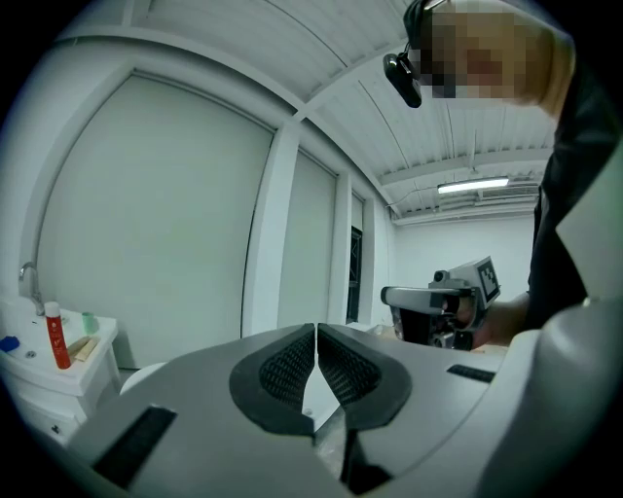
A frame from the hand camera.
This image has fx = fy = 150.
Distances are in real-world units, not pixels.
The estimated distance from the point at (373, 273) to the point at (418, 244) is 1.58m.
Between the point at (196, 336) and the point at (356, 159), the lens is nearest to the point at (196, 336).
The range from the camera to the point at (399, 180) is 1.92m.
